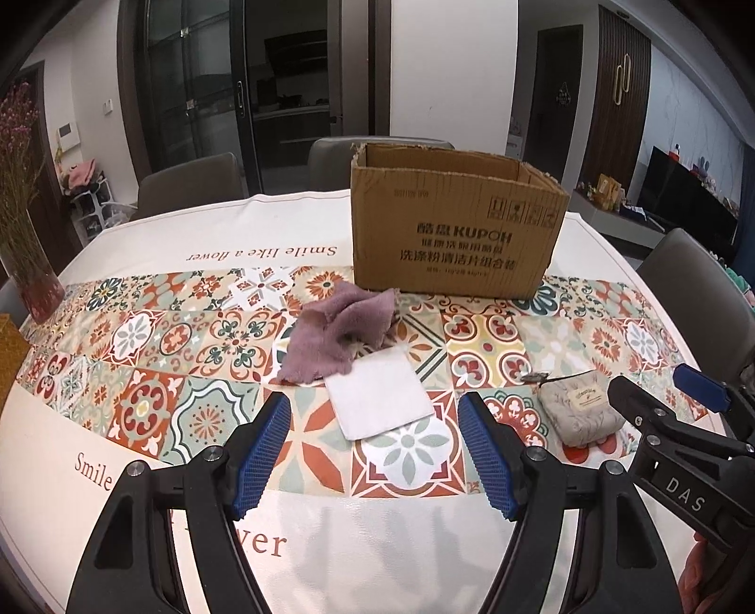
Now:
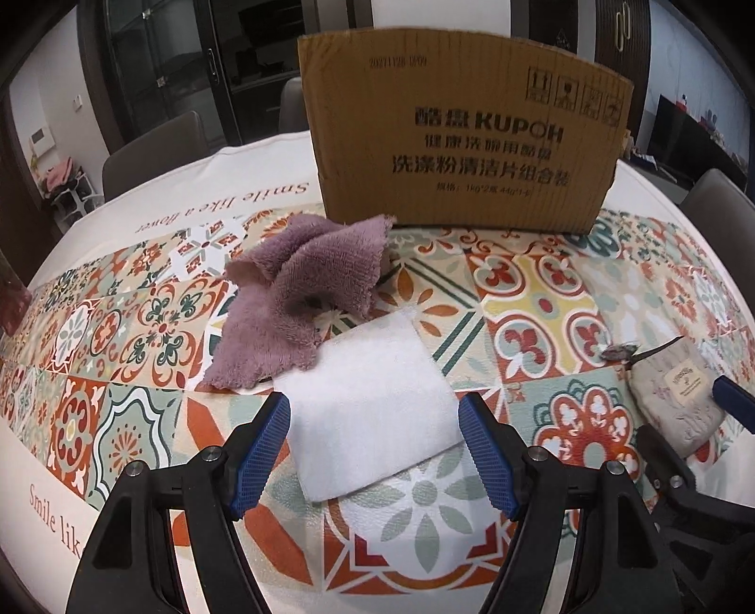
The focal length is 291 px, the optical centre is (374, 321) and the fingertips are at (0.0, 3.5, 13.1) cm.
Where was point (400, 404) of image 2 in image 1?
[396, 395]
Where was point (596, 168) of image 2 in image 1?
[536, 256]
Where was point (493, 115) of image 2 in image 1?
[465, 228]
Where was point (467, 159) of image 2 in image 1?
[447, 254]
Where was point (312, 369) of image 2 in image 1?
[348, 374]
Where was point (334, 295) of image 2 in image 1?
[362, 334]
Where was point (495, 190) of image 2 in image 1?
[463, 272]
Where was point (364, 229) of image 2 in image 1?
[383, 299]
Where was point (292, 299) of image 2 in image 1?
[340, 334]
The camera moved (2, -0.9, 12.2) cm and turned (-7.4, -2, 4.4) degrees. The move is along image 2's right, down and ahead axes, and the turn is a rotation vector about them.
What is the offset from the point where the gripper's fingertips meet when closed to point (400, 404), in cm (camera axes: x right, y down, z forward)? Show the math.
Match in image 1: (396, 395)
Lens distortion: small
With the camera's turn undone = (396, 395) rotated by (7.4, 2, -4.4) degrees = (410, 354)
Disparity in y = 354 − 404 = -50 px
Pixels from centre = 354 − 321 = 33 px
Depth = (focal length × move down − pixels from centre × move ahead) ÷ disparity = (291 × (-0.9) − 33 × 12.2) ÷ (-50) = (-261.9 − 402.6) ÷ (-50) = -664.5 ÷ (-50) = 13.3 cm
Right of the camera = (x − centre x) × depth ÷ focal length = (400 − 374) × 13.3 ÷ 291 = 1.2 cm
Down from the camera = (y − centre y) × depth ÷ focal length = (404 − 321) × 13.3 ÷ 291 = 3.8 cm
From the fingertips = (right, down, depth) − fingertips = (1.2, 3.8, 13.3) − (0.0, 3.5, 13.1) = (1.2, 0.3, 0.2) cm
If I closed now, would that point be between the fingertips? yes
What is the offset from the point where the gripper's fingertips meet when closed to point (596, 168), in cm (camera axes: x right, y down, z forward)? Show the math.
Match in image 1: (536, 256)
Lens distortion: too large to triangulate
Depth by eye ≈ 14.7 cm
Right of the camera ≈ 16.7 cm
Down from the camera ≈ -11.5 cm
From the fingertips = (right, down, depth) − fingertips = (16.7, -11.5, 14.7) − (0.0, 3.5, 13.1) = (16.7, -15.0, 1.6) cm
If I closed now, would that point be between the fingertips? no
